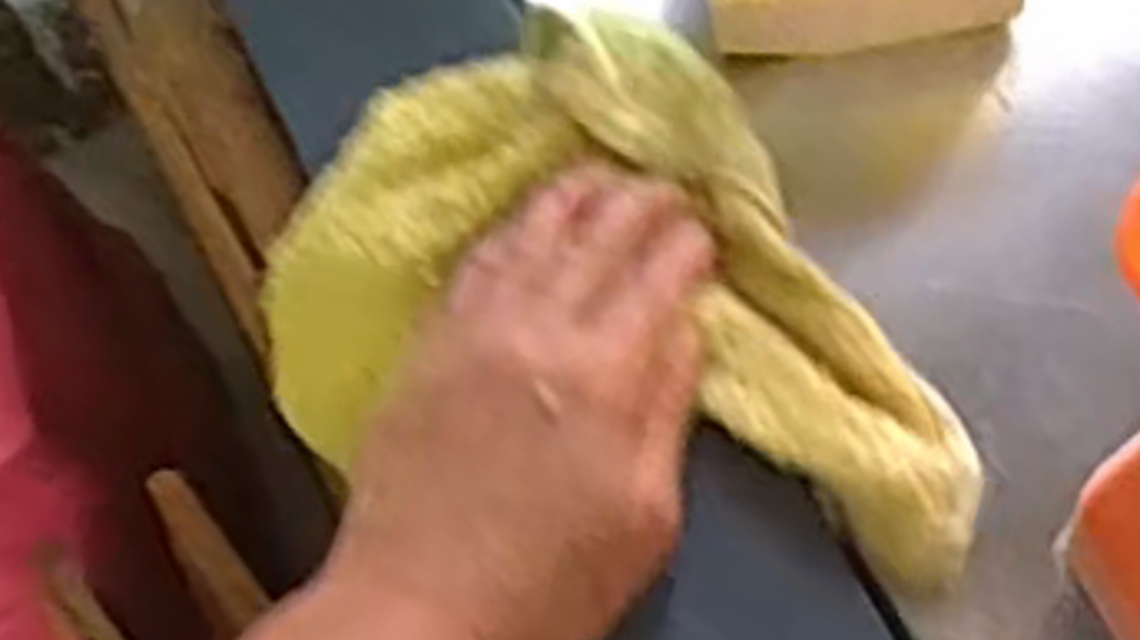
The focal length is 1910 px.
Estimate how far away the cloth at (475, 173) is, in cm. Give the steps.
Edge pixels: (259, 297), (978, 453)
Actual span ~ 19.9 cm
Apparent span = sqrt((978 - 259)**2 + (453 - 297)**2) = 736 px
Distance from the camera = focal length * actual span / apparent span = 1910 * 19.9 / 736 = 51.6 cm
